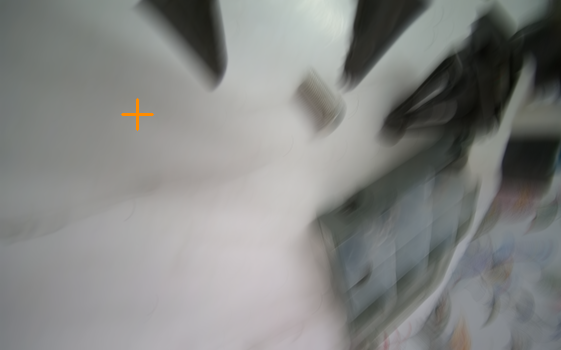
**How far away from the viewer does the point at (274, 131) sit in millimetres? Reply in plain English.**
It's roughly 192 mm from the lens.

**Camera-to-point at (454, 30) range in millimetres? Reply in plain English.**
259 mm from the camera.

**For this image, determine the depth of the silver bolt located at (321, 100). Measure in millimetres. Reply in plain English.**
Roughly 186 mm.

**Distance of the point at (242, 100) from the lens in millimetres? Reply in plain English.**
Its depth is about 170 mm.

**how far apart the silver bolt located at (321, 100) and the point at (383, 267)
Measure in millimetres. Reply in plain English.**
Estimated: 232 mm.

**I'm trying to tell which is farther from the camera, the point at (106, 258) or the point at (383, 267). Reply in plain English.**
It would be the point at (383, 267).

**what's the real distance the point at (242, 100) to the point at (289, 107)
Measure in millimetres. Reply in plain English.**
It comes to 46 mm.

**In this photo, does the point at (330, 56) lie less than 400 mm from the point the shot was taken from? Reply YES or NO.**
YES

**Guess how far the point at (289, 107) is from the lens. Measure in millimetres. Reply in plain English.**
The depth is 191 mm.

